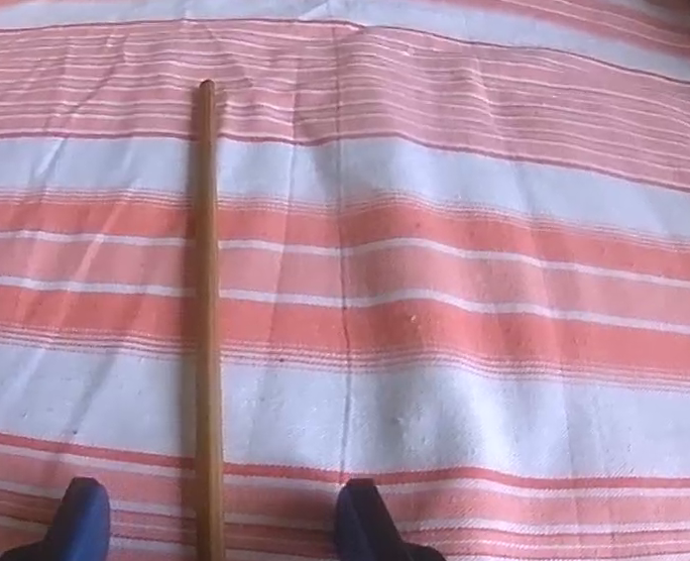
Length of the straight line joining the surface at (646,480) and the surface at (386,233), in centimeters?
Answer:
9.6 cm
Find the depth of the surface at (518,497). Use centimeters.
Answer:
12.8 cm
Camera distance of the surface at (193,321), in centimeters?
Answer:
15.1 cm
Depth order question: does the surface at (86,206) come after the surface at (106,18) going away from the camera? (yes/no)
Answer:
no
Which is the closer of the two, the surface at (76,60) or the surface at (386,233)?
Answer:
the surface at (386,233)
Based on this photo, what's the distance between the surface at (76,60) and the surface at (106,18), in centimeters?
Answer:
3.9 cm
In this picture, how far from the camera is the surface at (646,480), in centimeters?
Answer:
13.5 cm
What distance separates the surface at (518,497) from the surface at (86,206), in centimeters?
Answer:
14.2 cm
